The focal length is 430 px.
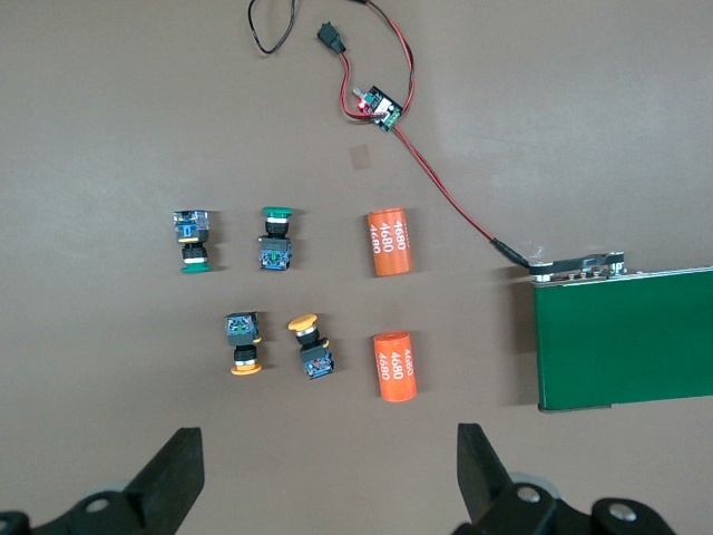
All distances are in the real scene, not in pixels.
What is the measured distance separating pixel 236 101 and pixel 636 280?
524 mm

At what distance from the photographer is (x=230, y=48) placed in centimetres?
53.5

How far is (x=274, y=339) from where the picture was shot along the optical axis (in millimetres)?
581

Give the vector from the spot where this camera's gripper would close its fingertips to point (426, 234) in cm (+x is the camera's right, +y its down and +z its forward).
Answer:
(9.6, -11.1, 39.4)

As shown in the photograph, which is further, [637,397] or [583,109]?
[583,109]

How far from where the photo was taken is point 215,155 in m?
0.552

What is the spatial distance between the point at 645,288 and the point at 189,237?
54.1 centimetres

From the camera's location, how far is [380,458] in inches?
23.44

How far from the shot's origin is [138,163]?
556 mm

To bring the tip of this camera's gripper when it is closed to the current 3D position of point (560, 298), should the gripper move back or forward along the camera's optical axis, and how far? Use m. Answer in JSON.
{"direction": "forward", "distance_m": 0.330}

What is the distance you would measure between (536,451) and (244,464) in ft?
1.326

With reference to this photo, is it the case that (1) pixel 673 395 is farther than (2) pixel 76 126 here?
No

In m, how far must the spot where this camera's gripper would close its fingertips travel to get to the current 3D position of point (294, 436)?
0.468

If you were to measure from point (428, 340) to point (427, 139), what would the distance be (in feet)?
0.850

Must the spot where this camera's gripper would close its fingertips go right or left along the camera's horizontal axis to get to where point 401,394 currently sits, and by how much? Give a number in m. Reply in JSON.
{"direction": "right", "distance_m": 0.062}

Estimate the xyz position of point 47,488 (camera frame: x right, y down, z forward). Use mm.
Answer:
(-447, 310, 613)

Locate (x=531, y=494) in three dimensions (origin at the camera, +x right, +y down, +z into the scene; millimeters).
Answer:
(42, 54, 104)

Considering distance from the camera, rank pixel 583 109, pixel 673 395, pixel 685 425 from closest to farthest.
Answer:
pixel 673 395 < pixel 583 109 < pixel 685 425

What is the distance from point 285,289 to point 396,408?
0.721 ft

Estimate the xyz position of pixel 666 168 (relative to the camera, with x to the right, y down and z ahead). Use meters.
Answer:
(0.386, -0.130, 0.538)

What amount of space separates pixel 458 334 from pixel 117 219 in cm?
47.5

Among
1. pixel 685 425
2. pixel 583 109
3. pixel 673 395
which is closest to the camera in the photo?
pixel 673 395

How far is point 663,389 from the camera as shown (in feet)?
1.632

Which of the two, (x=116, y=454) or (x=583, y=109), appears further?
(x=116, y=454)

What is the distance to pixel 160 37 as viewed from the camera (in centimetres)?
53.5

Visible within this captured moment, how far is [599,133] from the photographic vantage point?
53.5 centimetres

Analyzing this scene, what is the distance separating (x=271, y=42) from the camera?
53.3 centimetres
